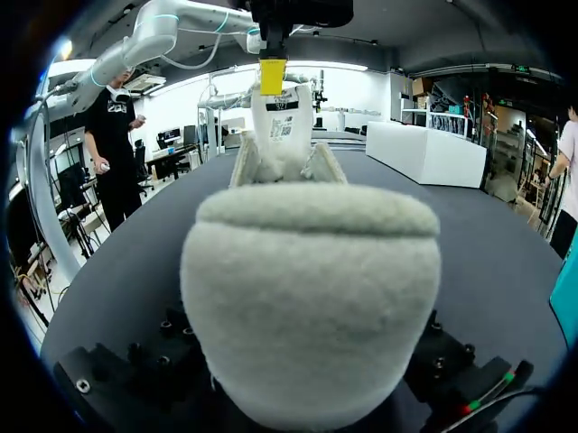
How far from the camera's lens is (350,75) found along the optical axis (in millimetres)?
3357

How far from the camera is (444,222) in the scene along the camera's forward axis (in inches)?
9.67

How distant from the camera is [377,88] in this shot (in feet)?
11.485

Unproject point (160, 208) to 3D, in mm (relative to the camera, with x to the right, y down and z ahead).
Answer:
(-289, -27, 307)

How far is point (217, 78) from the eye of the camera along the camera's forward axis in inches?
125.73

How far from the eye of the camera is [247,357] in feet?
0.128

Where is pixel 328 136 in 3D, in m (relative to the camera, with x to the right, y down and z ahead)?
(0.222, -0.733, 1.500)

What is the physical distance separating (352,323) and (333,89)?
183.02 inches

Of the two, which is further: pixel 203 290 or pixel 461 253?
pixel 461 253

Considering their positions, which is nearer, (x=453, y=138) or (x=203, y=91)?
(x=453, y=138)

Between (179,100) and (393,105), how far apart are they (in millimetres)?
5476

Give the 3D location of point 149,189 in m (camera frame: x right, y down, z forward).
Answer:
(-3.242, -0.684, 3.018)

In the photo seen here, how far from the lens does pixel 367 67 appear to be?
3.273 metres

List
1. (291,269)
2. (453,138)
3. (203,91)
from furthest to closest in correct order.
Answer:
(203,91) > (453,138) > (291,269)

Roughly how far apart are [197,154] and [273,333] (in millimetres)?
2375

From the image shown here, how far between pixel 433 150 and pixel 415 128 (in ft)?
0.236

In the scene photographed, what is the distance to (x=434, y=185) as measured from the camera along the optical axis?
16.00 inches

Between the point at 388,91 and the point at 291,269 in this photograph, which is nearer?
the point at 291,269

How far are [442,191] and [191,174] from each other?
0.724 meters

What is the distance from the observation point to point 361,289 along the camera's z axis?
37mm

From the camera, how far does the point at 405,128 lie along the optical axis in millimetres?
417

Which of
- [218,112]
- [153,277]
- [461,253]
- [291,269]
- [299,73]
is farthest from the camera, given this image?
[218,112]
